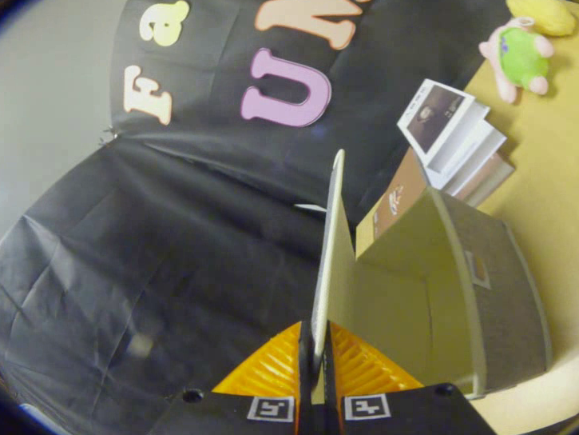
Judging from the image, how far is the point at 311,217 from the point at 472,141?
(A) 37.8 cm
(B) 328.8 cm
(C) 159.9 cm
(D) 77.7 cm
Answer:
D
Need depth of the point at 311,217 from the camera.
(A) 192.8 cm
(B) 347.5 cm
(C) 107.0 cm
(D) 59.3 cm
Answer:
C
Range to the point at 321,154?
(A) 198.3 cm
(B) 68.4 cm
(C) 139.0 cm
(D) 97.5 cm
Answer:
D
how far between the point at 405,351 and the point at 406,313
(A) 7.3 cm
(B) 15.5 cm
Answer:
A
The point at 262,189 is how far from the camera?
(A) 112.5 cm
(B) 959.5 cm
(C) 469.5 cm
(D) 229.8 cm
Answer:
A
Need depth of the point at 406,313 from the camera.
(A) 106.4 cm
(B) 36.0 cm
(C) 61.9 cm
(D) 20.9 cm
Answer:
B
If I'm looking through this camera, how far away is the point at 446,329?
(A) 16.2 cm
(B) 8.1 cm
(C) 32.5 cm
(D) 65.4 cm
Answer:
C
